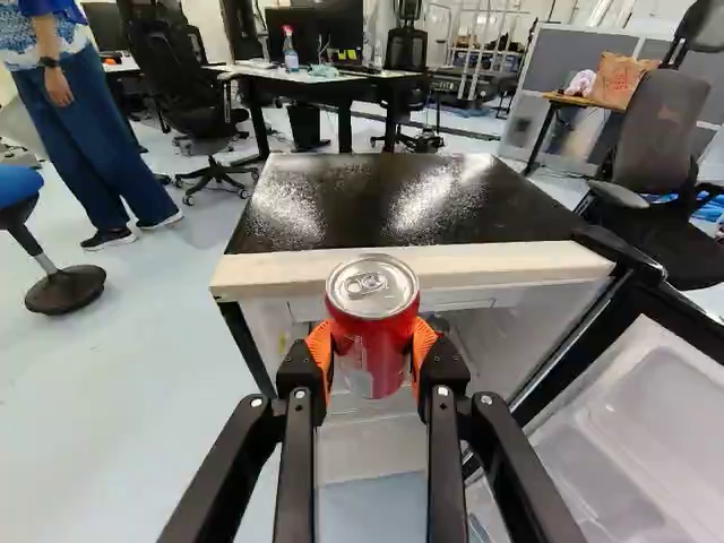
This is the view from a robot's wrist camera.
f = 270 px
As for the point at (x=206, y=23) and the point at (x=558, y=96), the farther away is the point at (x=206, y=23).
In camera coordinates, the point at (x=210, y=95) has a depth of 1.62 m.
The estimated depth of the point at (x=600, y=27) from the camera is 2.24 m.
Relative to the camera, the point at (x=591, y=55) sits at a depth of 2.34 m.
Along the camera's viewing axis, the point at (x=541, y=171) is 2.97 m out.
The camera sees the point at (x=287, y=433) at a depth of 0.11 m.
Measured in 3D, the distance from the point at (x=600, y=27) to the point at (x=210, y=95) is 3.20 m.
